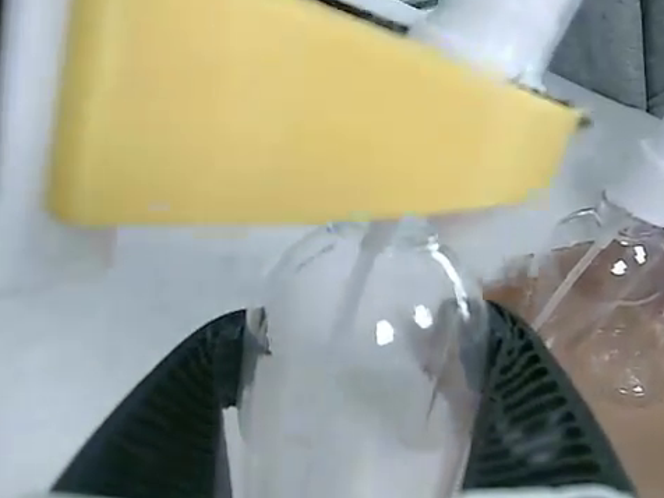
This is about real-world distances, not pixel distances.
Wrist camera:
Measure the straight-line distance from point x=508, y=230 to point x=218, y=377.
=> 0.300 m
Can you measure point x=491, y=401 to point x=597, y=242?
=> 0.104 m
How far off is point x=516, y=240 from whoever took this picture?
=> 0.378 m
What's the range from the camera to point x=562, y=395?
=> 0.100 m
